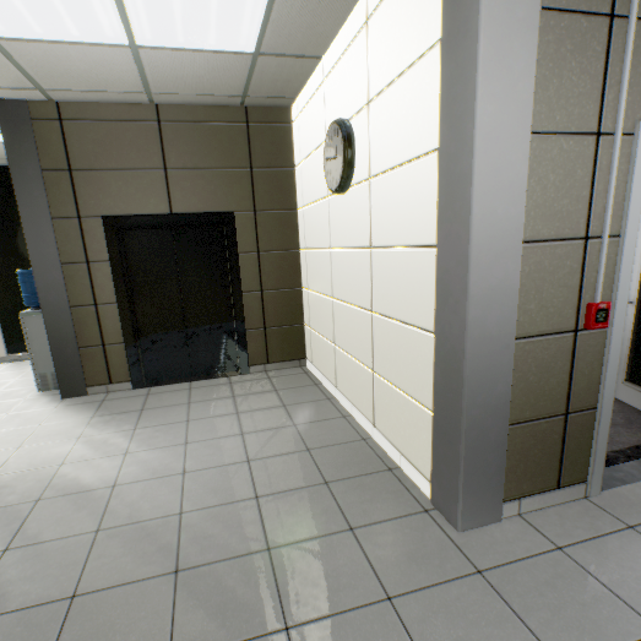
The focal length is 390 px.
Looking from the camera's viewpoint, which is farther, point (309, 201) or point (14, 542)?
point (309, 201)

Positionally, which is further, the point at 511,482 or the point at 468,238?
the point at 511,482

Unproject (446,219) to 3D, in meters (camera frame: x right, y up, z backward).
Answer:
(0.65, 0.51, -2.09)

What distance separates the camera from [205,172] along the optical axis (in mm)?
4779

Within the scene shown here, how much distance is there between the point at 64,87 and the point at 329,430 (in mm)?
4213

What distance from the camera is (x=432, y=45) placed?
7.02ft

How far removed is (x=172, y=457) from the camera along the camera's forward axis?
3.18 m

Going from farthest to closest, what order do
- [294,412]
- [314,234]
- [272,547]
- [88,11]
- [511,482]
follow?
1. [314,234]
2. [294,412]
3. [88,11]
4. [511,482]
5. [272,547]

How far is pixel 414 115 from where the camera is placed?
2349 mm

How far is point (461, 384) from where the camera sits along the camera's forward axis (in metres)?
2.08

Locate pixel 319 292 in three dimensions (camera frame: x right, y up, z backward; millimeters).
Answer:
(-21, 313, -4587)

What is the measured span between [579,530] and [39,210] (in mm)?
5576

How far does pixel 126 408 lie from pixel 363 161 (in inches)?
139

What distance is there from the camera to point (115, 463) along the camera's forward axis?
3117 mm

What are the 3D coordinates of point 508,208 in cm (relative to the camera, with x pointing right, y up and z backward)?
(89, 53, -195)

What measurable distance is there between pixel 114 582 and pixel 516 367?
2.43 m

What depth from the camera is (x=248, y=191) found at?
195 inches

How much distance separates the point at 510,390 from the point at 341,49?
2921 mm

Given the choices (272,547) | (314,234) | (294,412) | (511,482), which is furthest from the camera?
(314,234)

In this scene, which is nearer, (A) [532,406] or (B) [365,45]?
(A) [532,406]

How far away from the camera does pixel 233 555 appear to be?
2096 millimetres

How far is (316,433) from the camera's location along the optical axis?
3.51 metres

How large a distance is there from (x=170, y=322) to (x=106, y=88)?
257 centimetres
